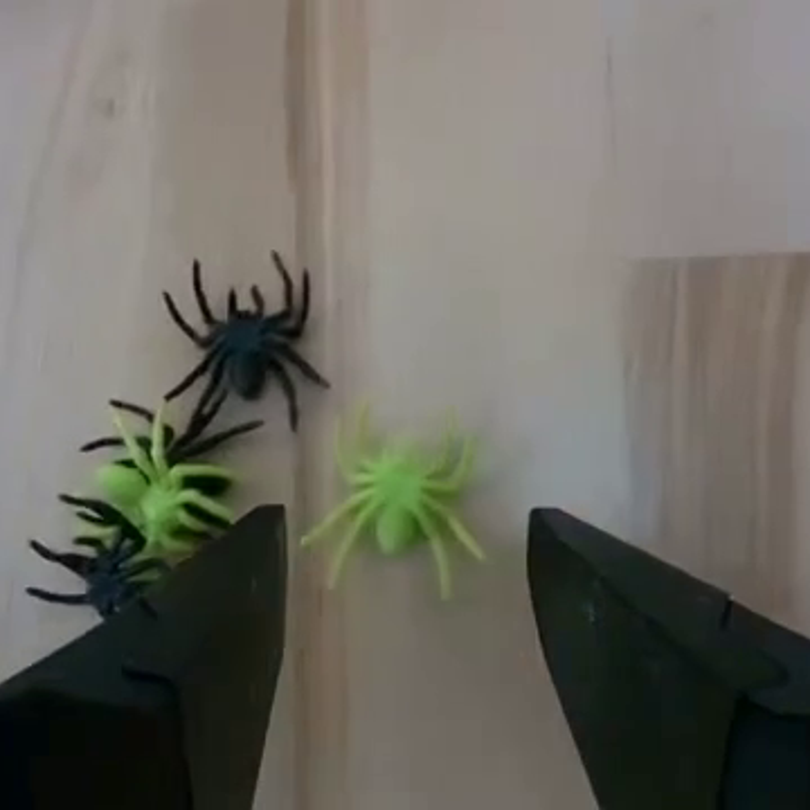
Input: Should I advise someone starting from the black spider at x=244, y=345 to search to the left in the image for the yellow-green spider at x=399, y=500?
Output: no
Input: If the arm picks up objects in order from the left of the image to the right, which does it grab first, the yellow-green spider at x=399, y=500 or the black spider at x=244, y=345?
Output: the black spider
